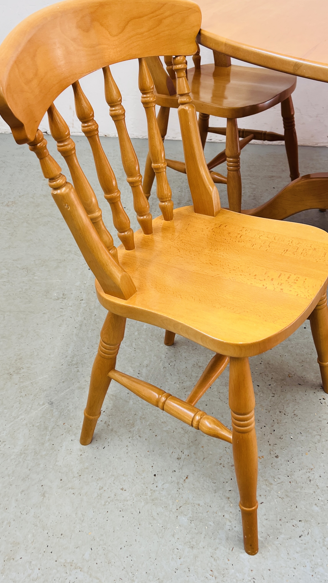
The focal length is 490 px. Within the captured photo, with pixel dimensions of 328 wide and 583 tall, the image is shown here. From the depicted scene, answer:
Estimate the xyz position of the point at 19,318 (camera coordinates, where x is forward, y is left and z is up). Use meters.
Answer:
(1.71, 0.50, -0.09)

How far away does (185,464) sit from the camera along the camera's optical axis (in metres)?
1.25

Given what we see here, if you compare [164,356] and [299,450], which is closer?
[299,450]

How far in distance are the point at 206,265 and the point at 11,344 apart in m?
0.87

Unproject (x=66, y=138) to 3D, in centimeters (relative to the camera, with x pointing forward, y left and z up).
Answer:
(85, 17, 26)

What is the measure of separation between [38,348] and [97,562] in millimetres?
703

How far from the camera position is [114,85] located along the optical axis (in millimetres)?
965

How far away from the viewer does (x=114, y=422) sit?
4.49 ft

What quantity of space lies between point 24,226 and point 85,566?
4.80 feet

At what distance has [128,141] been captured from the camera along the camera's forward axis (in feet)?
3.39

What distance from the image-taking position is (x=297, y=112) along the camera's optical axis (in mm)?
2545

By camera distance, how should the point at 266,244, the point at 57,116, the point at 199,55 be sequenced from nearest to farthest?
the point at 57,116 → the point at 266,244 → the point at 199,55

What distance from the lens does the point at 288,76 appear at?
173cm

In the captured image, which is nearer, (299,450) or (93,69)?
(93,69)

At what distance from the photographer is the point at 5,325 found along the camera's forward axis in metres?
1.69

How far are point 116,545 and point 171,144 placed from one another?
7.10ft

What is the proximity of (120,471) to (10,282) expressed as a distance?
919 millimetres

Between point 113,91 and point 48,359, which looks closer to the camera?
point 113,91

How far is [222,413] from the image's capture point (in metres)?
1.36

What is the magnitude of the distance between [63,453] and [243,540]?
50 centimetres

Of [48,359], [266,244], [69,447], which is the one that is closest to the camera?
[266,244]

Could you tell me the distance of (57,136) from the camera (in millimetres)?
840

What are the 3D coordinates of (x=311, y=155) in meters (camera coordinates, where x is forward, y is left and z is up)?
(2.56, -0.78, 0.72)
